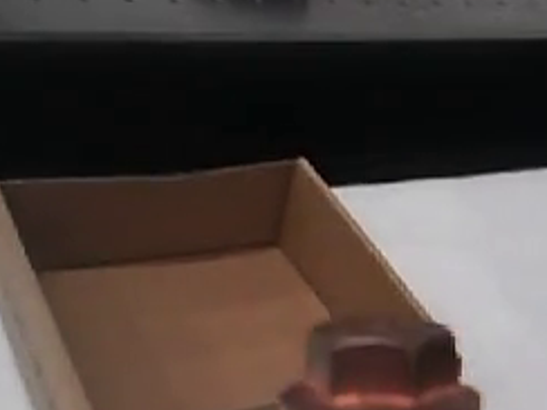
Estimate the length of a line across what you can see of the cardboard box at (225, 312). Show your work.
Physical span ≈ 15.3 cm
Opposite edges: (18, 364), (390, 271)
Span in the image = √((390 - 18)² + (364 - 271)²) = 383 px
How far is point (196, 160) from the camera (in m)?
0.616
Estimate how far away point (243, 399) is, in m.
0.451
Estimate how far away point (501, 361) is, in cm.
51.5
